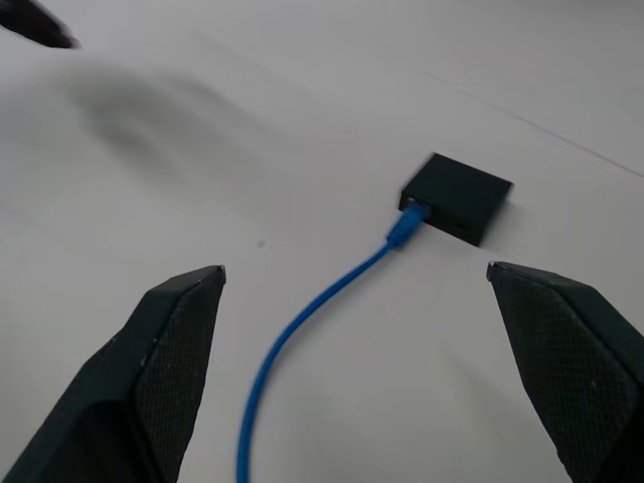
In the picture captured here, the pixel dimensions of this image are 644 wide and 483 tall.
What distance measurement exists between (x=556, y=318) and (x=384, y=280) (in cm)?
13.0

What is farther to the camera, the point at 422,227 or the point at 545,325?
the point at 422,227

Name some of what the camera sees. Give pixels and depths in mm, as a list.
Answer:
- box (458, 197): 216 mm

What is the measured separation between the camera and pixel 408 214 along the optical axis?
0.708 ft

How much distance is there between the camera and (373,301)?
19.6 cm

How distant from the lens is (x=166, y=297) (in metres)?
0.074

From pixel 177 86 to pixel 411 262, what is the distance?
0.835 ft

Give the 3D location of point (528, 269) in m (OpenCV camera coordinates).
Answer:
(0.051, 0.007, 0.093)

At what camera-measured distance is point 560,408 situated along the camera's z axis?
7.2 cm

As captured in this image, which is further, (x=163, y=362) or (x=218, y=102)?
(x=218, y=102)

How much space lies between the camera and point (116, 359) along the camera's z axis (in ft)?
0.201

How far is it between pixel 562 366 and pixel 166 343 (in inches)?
2.79

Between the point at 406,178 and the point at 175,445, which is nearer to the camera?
the point at 175,445

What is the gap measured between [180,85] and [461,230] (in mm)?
262

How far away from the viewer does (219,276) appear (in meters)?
0.099

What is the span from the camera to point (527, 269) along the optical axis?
93mm

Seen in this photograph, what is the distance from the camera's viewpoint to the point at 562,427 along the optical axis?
7.1cm

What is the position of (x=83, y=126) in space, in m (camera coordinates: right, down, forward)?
(-0.181, -0.089, 0.305)
